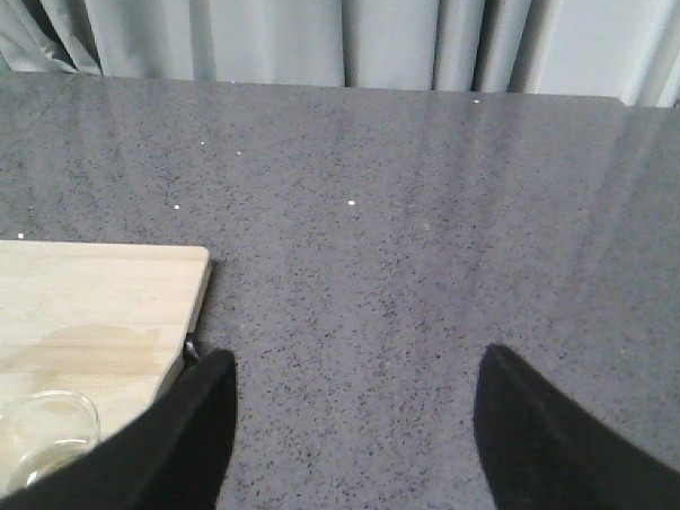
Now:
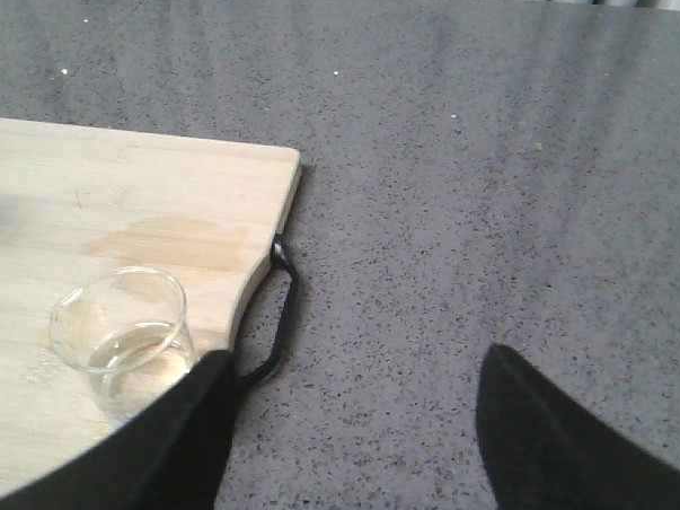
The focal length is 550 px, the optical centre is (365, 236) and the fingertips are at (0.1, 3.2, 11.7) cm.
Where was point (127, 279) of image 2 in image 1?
[42, 402]
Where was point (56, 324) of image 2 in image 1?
out of view
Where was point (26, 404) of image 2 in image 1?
out of view
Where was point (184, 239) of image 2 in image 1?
[98, 347]
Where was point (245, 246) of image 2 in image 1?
[157, 348]
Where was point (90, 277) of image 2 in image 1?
[6, 396]
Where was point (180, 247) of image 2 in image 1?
[95, 355]
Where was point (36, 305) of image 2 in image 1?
out of view
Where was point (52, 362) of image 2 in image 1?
out of view
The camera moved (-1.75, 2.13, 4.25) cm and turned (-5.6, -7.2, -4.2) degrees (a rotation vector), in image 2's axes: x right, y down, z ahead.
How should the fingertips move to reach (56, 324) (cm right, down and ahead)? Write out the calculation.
Same point in image 1: out of view, so can't triangulate
Estimated depth ≈ 21.4 cm
Right of the camera ≈ -11.8 cm
Down from the camera ≈ 3.4 cm
From the fingertips = (right, down, depth) − fingertips = (-11.8, 3.4, 21.4) − (0.1, 3.2, 11.7) = (-11.9, 0.2, 9.7) cm
Between the fingers? no
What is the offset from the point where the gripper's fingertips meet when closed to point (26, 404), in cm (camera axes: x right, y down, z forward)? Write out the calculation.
Same point in image 1: out of view, so can't triangulate
Estimated depth ≈ 24.8 cm
Right of the camera ≈ -15.1 cm
Down from the camera ≈ 7.5 cm
From the fingertips = (right, down, depth) − fingertips = (-15.1, 7.5, 24.8) − (0.1, 3.2, 11.7) = (-15.2, 4.3, 13.1) cm
Between the fingers? no
